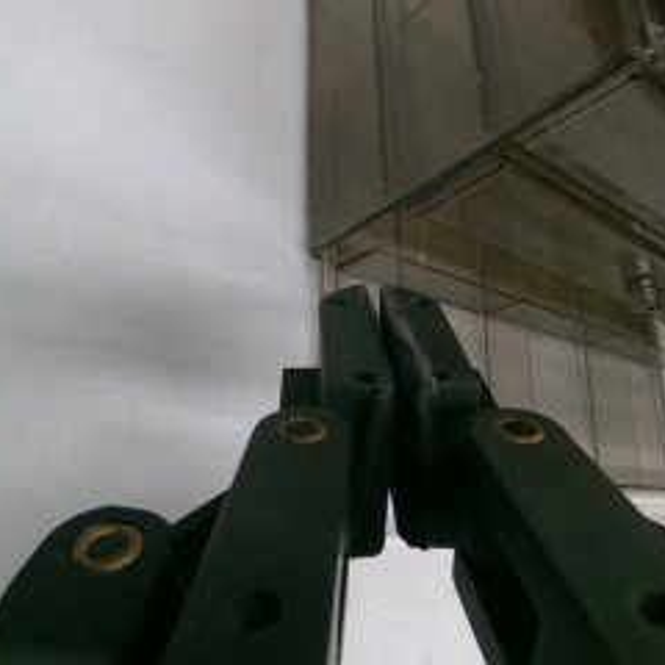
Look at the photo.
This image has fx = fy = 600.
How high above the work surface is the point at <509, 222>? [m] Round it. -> The point at <509, 222> is 0.05 m above the work surface.
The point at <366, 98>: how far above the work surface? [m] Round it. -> The point at <366, 98> is 0.03 m above the work surface.
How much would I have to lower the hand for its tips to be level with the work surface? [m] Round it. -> The tool tip's height over the work surface is 0.06 m.
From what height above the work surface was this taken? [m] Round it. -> The lens's height over the work surface is 0.14 m.
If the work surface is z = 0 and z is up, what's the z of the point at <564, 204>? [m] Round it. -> Measured up from the work surface, the point at <564, 204> is at 0.07 m.
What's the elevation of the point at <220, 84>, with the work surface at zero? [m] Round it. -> The point at <220, 84> is 0.00 m above the work surface.
